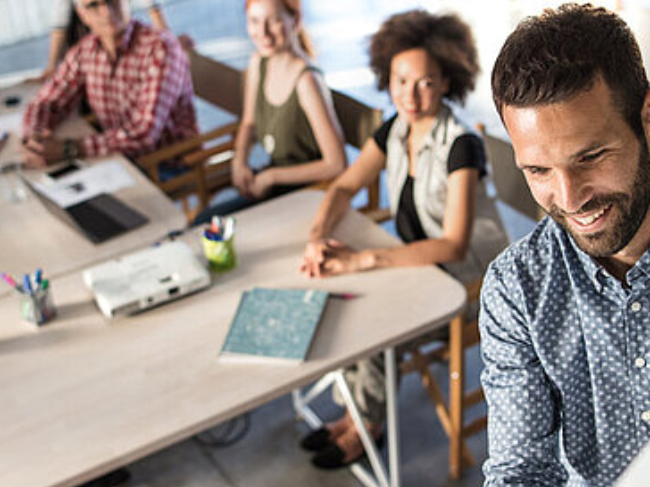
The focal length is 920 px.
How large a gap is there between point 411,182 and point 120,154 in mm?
1155

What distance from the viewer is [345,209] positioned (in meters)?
2.79

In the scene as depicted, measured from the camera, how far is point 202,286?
2484mm

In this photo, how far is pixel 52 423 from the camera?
209 centimetres

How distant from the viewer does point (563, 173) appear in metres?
1.14

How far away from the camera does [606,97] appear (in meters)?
1.13

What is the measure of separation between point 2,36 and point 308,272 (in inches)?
211

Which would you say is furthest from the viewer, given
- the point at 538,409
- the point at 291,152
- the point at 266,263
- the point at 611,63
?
the point at 291,152

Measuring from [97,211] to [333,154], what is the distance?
82 cm

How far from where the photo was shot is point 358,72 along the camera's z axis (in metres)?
5.80

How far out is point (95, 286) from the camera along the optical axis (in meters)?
2.47

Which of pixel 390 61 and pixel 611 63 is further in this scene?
pixel 390 61

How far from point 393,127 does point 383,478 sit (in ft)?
3.40

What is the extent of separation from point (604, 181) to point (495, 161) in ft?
5.62

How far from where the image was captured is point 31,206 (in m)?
2.98

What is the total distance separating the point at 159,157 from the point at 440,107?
125 cm

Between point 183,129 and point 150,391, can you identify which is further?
point 183,129

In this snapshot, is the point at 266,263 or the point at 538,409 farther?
the point at 266,263

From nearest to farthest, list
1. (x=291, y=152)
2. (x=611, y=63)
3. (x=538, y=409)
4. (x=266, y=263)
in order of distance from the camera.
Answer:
(x=611, y=63)
(x=538, y=409)
(x=266, y=263)
(x=291, y=152)

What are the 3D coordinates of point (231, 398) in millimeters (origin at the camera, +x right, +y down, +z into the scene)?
(-217, 355, 2125)

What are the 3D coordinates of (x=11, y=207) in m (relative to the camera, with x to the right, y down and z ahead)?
(-1.03, -0.12, 2.97)

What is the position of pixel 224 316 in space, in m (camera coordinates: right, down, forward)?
(-0.26, 0.19, 2.39)

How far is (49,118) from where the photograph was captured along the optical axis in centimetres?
352
